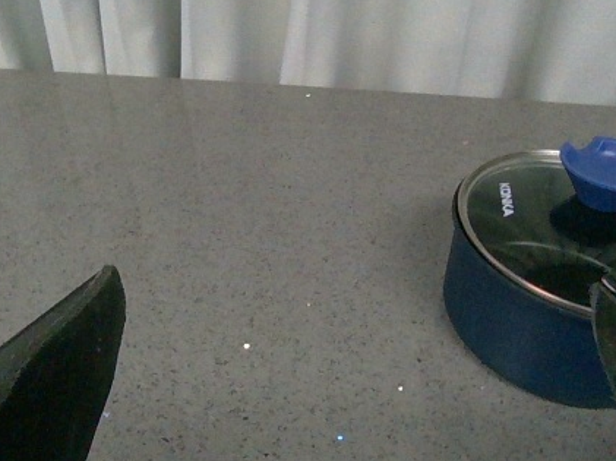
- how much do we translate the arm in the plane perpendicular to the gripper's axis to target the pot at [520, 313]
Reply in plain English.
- That's 119 mm right and 171 mm down.
